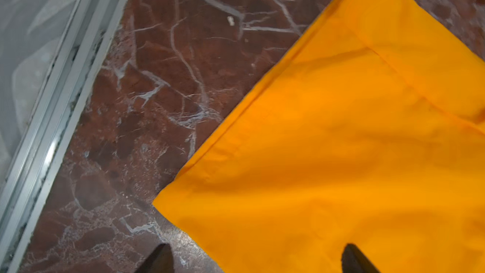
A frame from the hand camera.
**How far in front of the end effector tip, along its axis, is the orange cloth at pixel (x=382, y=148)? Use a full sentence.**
The remaining forward travel before the fingers are even with the orange cloth at pixel (x=382, y=148) is 139mm.

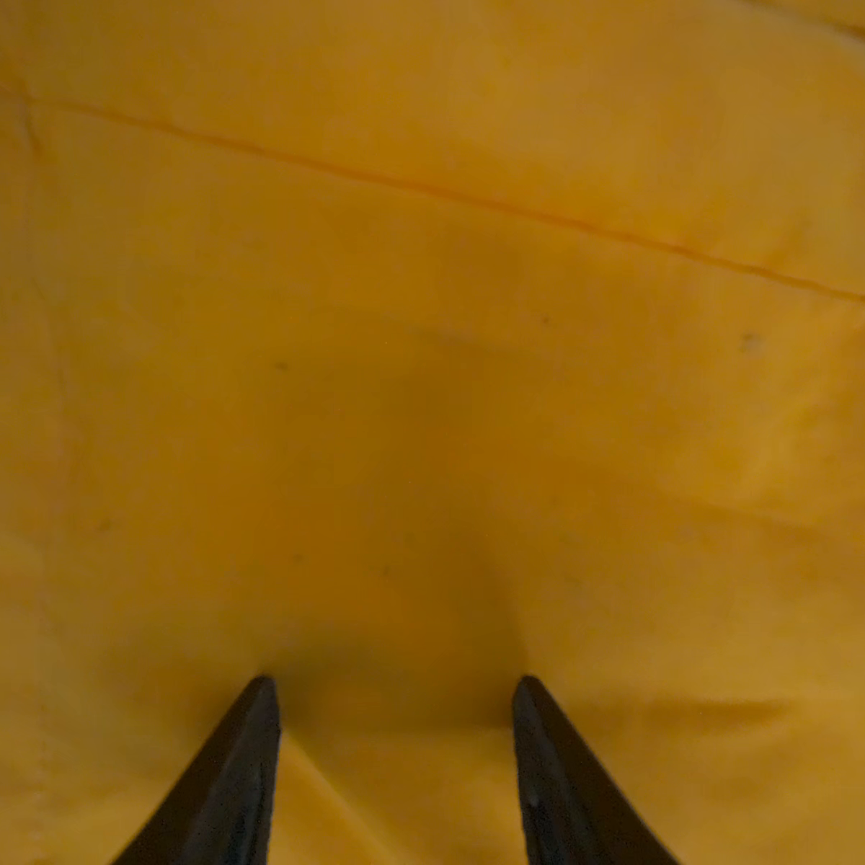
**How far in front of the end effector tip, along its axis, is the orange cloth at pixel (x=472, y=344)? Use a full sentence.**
The remaining forward travel before the fingers are even with the orange cloth at pixel (x=472, y=344) is 22mm.

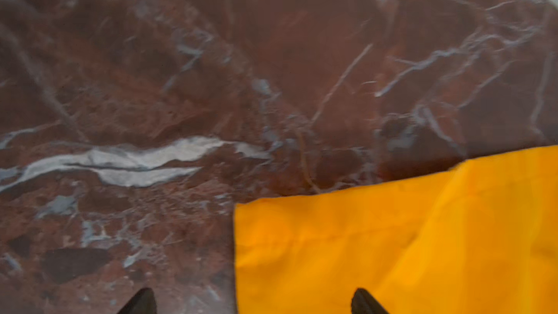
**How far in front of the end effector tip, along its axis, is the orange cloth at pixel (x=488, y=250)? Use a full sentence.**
The remaining forward travel before the fingers are even with the orange cloth at pixel (x=488, y=250) is 67mm.

